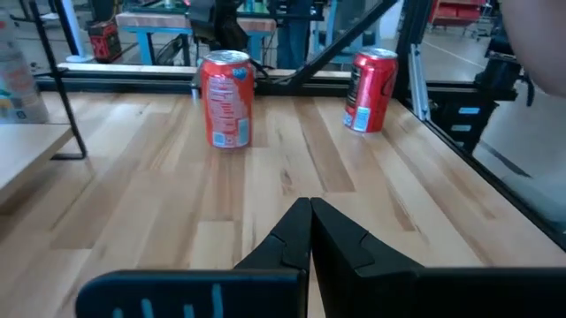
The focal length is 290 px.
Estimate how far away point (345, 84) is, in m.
0.618
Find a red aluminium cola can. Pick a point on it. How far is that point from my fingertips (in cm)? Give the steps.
Where the fingertips would meet: pixel (311, 211), depth: about 11.0 cm
Red aluminium cola can: pixel (374, 67), depth: about 40.6 cm
Forward = object depth - fingertip depth = 40.6 - 11.0 = 29.6 cm
Right of the fingertips: about 11.8 cm
Down from the fingertips: about -15.3 cm
Total distance = sqrt(forward^2 + right^2 + down^2) = sqrt(29.6^2 + 11.8^2 + (-15.3)^2) = 35.3 cm
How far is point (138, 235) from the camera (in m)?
0.267
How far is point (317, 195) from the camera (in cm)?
33.1
